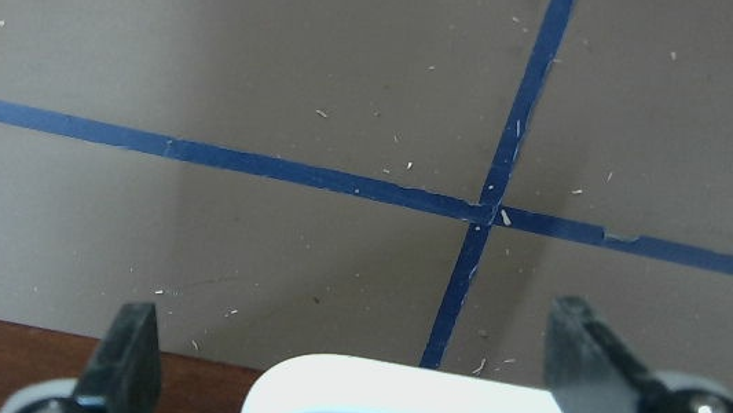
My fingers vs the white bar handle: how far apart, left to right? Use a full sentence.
The arm's lateral step to align the jaws with the white bar handle is 7 mm left.

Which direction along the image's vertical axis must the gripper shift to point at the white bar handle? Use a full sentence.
For the fingers to point right at the white bar handle, the wrist-cam view says move down.

